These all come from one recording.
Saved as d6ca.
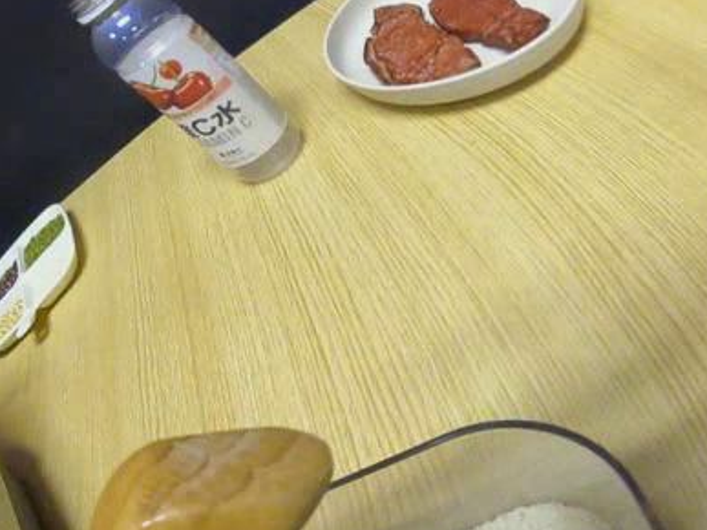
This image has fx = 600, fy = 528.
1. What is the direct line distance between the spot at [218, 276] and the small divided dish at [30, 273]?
26.2 cm
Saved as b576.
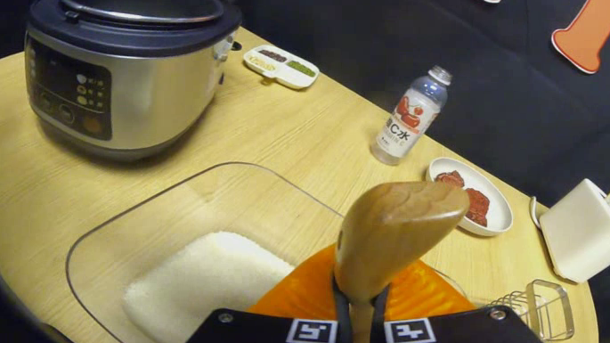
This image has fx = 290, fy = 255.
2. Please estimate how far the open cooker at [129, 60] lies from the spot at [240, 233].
19.4 cm
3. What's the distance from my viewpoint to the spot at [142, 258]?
20.6 cm
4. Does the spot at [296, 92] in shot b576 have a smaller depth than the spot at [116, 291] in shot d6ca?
No
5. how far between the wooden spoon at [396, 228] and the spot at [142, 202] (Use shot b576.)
25.2 cm
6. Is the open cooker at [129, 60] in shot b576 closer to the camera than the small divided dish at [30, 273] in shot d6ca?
Yes
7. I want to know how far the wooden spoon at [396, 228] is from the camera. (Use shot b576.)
7.7 cm
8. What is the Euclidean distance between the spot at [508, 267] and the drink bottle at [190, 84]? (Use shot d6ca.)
22.0 cm
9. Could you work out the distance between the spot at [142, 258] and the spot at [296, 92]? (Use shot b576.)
45.7 cm
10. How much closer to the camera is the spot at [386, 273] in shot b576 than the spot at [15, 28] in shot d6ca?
39.3 cm
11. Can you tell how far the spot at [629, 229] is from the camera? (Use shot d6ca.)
25.8 cm
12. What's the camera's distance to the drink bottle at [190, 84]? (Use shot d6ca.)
33.8 cm
